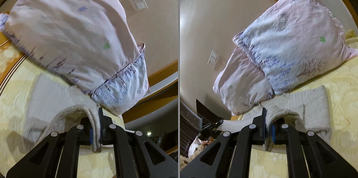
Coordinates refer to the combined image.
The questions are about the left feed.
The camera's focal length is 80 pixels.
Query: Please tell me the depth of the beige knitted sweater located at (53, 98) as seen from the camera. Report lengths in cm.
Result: 24cm.
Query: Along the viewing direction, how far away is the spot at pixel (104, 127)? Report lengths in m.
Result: 0.08m.
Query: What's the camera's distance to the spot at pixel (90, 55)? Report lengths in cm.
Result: 25cm.
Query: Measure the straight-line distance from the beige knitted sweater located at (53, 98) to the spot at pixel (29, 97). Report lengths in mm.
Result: 76mm.
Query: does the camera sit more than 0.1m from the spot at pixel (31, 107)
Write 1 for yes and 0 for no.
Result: 1
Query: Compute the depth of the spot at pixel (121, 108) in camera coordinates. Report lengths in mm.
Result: 539mm.
